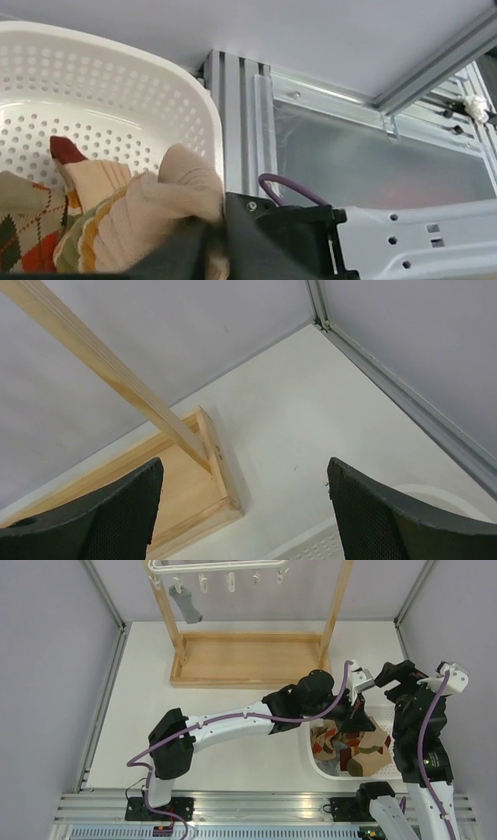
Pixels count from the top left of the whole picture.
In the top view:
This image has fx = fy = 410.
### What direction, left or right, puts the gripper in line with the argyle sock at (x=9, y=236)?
Left.

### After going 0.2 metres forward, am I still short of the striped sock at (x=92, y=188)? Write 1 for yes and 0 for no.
0

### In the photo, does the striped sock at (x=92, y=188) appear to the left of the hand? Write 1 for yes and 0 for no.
1

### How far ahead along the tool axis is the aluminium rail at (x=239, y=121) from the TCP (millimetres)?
278 millimetres.

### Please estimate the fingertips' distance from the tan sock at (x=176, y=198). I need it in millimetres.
18 millimetres.

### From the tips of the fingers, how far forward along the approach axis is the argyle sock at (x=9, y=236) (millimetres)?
72 millimetres.

